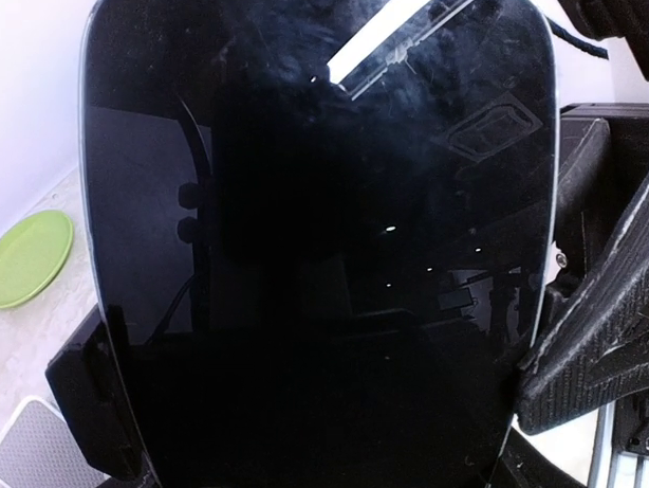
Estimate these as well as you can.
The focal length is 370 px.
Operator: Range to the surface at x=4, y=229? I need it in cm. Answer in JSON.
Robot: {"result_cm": 41.2}
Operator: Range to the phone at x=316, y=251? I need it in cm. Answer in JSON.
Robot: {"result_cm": 5.0}
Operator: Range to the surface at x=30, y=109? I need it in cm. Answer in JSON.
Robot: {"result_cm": 39.7}
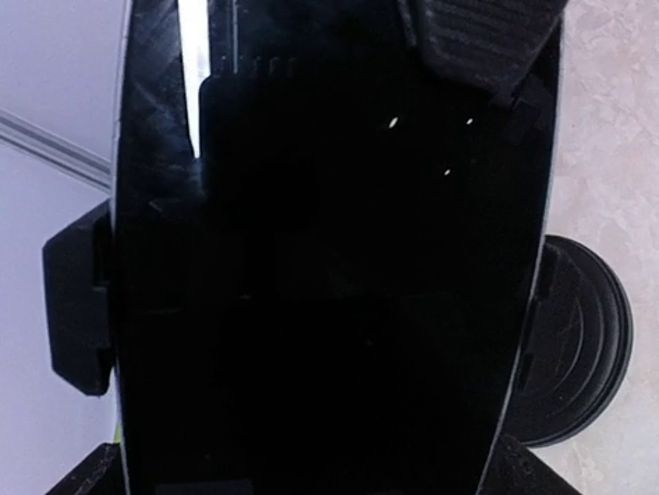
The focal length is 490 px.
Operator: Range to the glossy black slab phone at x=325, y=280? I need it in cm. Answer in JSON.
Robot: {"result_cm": 6.9}
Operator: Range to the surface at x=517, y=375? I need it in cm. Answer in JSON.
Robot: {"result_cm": 8.1}
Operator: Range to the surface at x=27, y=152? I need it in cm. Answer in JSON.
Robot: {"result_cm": 54.8}
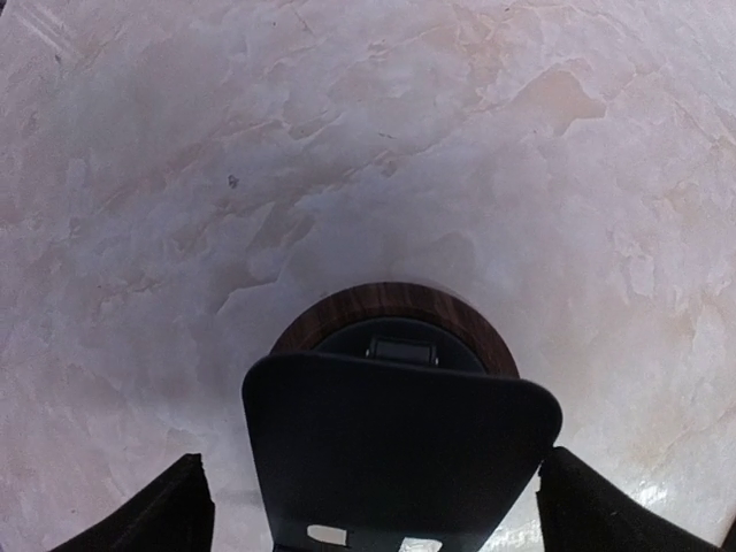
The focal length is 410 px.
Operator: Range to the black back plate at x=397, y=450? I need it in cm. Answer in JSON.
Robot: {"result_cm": 8.1}
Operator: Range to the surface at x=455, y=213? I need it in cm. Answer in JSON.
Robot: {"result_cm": 14.2}
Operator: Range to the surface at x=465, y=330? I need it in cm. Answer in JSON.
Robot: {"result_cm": 13.1}
